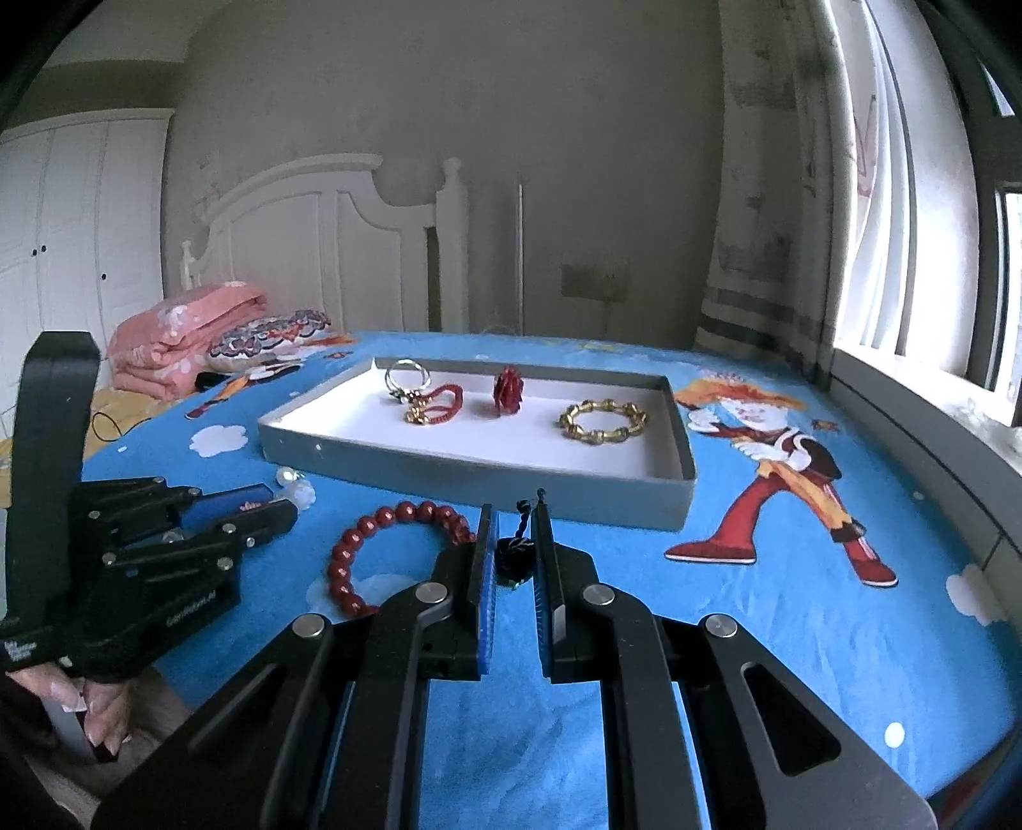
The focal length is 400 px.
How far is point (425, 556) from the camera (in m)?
0.18
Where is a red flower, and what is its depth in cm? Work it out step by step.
Pixel: (507, 389)
Endpoints: (506, 415), (510, 366)
Span in the image = √((510 - 506)² + (415 - 366)²) = 49 px
Physical span ≈ 3.9 cm
Depth = focal length × physical span / span in the image = 400 × 3.9 / 49 = 31.8 cm
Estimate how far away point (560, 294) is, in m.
1.01
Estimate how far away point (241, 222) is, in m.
1.13
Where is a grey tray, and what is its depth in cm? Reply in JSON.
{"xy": [480, 476], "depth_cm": 20.8}
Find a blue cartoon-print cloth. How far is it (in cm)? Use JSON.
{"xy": [798, 638], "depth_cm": 12.0}
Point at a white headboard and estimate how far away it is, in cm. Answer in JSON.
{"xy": [306, 211], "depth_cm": 106.0}
